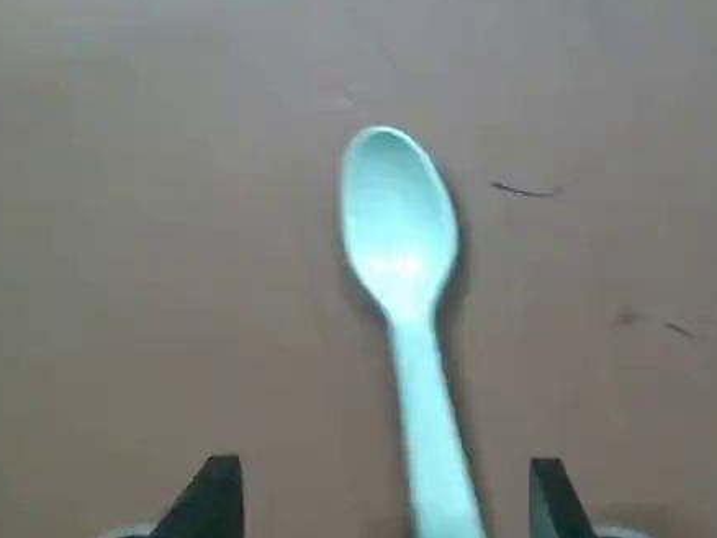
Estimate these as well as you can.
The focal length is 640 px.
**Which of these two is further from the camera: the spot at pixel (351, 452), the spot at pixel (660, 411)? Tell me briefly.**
That would be the spot at pixel (351, 452).

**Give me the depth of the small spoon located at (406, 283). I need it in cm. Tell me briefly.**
18.7 centimetres or so.

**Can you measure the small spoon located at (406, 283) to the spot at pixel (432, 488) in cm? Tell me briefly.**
Straight line: 6.2 centimetres.

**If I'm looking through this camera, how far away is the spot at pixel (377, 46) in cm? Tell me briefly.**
Its depth is about 19.2 centimetres.

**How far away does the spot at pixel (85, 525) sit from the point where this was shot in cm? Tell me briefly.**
Approximately 24.0 centimetres.

